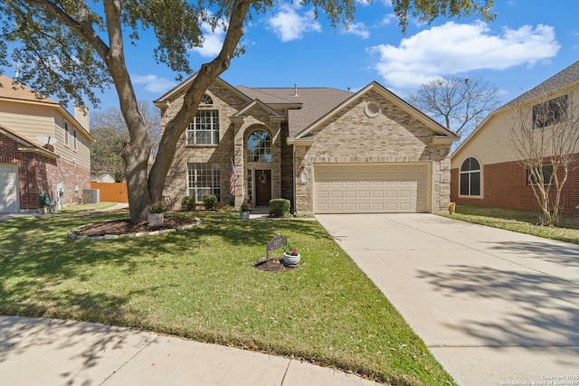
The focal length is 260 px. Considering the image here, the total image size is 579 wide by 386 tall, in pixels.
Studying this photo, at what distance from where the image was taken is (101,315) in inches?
128

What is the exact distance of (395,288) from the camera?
4.06 meters

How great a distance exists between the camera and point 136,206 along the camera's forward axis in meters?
8.44

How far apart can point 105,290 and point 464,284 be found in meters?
5.61

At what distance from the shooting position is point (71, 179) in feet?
56.3

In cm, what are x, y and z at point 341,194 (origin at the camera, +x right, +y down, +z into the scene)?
(251, 9, 1257)

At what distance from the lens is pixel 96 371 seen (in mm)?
2330

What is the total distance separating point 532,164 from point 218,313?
42.4 feet

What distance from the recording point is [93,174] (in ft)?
112

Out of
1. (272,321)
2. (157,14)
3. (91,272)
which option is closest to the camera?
(272,321)

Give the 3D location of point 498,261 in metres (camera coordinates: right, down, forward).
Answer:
(4.29, 1.41, 5.35)

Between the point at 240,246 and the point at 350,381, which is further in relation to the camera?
the point at 240,246

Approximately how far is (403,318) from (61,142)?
2040 centimetres

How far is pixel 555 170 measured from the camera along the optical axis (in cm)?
970

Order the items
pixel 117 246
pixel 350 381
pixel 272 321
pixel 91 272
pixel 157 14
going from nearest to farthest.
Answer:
1. pixel 350 381
2. pixel 272 321
3. pixel 91 272
4. pixel 117 246
5. pixel 157 14

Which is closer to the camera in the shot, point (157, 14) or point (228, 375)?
point (228, 375)

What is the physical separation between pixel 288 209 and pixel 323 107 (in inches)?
302

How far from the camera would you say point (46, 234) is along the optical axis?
7.65 metres

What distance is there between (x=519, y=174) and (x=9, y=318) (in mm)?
18965

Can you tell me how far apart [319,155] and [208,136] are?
681 cm

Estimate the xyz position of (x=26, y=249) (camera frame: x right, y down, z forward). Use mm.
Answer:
(-6172, 1317, 6109)

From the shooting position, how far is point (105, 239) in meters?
7.04

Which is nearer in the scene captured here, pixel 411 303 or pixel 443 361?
pixel 443 361
